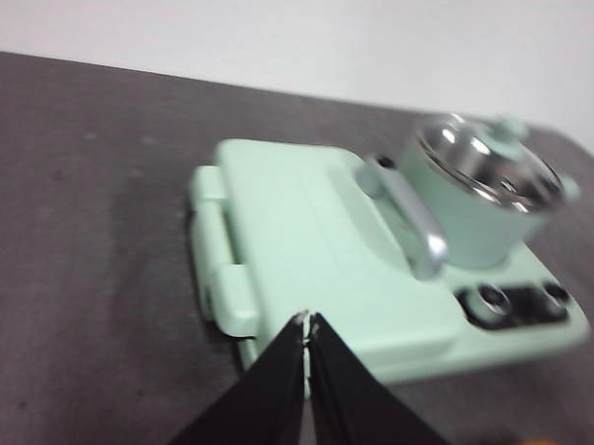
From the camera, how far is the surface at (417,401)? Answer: 37.7 cm.
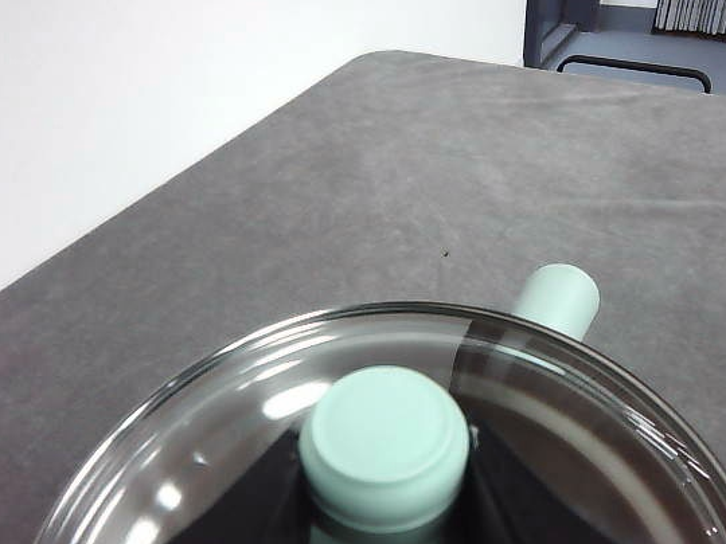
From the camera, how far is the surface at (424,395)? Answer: 11.1 cm.
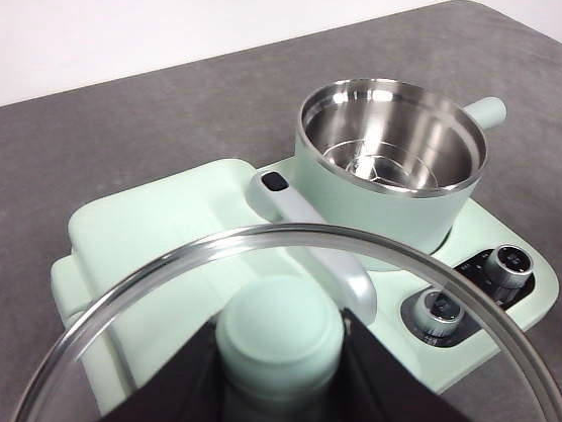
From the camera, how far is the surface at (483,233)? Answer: 42.8 cm.
